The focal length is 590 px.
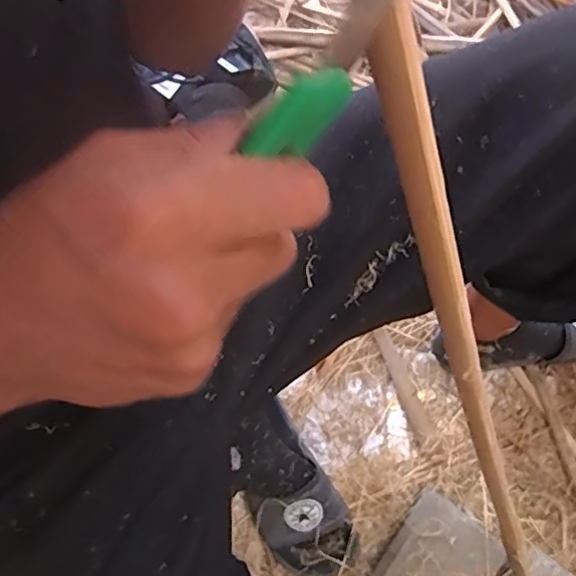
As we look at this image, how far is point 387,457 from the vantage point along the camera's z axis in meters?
0.718

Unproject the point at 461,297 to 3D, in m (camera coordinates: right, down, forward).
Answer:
(0.064, 0.004, 0.214)

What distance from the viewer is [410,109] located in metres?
0.166

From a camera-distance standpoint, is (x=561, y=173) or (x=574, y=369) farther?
(x=574, y=369)

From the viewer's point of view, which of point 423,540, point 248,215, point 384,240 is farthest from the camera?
point 423,540

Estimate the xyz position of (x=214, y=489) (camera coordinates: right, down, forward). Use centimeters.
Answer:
(-5.2, 14.2, 40.7)

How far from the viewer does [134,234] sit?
6.07 inches

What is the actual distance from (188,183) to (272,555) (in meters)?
0.632

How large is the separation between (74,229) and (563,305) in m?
0.440

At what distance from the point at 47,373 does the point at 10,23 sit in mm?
151

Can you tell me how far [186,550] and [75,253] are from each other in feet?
0.990

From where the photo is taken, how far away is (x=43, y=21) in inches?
10.26

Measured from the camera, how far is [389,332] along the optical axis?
75.1 centimetres

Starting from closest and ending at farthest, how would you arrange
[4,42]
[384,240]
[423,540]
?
[4,42]
[384,240]
[423,540]

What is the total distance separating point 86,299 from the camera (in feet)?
0.533

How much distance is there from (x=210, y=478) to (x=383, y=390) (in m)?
0.383

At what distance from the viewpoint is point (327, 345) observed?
412 mm

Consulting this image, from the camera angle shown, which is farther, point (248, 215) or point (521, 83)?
point (521, 83)

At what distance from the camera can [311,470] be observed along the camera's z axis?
0.656 metres

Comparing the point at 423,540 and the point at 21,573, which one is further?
the point at 423,540

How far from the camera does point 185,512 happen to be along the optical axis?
0.400 m

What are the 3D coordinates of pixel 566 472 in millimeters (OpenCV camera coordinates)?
(346, 229, 702)

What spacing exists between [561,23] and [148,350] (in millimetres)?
295
